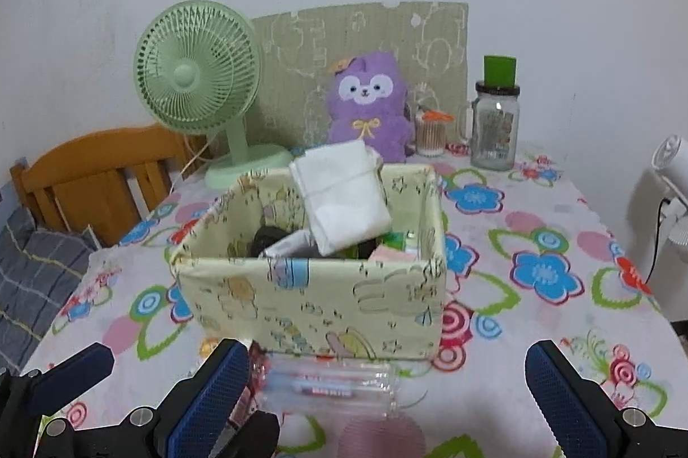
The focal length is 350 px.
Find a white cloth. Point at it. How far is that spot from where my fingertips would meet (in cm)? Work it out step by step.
Where the fingertips would meet: at (389, 341), depth ≈ 12.9 cm
White cloth: at (337, 182), depth ≈ 28.6 cm
Ahead = object depth - fingertip depth = 28.6 - 12.9 = 15.7 cm
Right of the fingertips ≈ -4.2 cm
Down from the fingertips ≈ -9.0 cm
Total distance = √(ahead² + right² + down²) = √(15.7² + (-4.2)² + (-9.0)²) = 18.6 cm
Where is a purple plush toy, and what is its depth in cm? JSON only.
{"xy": [365, 100], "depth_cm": 52.5}
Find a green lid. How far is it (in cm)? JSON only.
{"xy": [497, 67], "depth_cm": 45.6}
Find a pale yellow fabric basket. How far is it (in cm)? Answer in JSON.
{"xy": [356, 308], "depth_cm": 22.1}
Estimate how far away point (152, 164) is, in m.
0.677
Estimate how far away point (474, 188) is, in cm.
48.8
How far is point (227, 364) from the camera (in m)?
0.092
